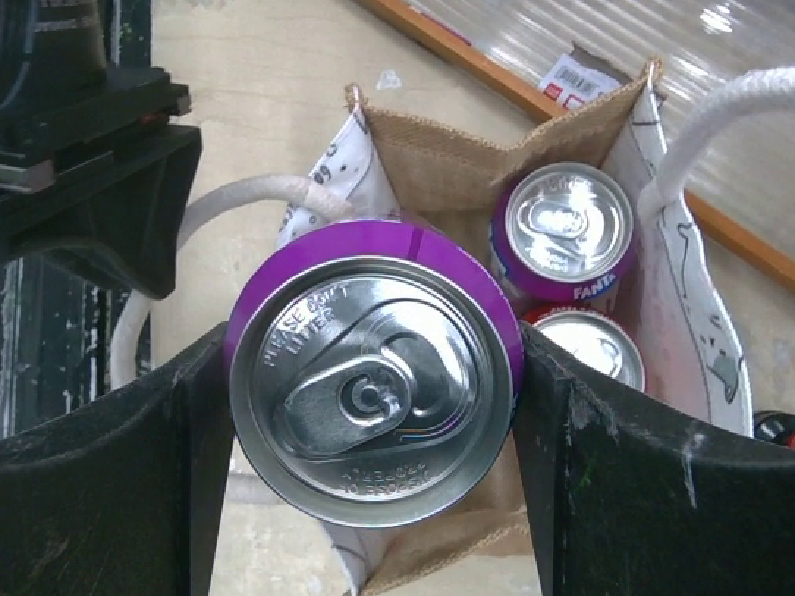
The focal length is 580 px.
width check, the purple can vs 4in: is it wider no
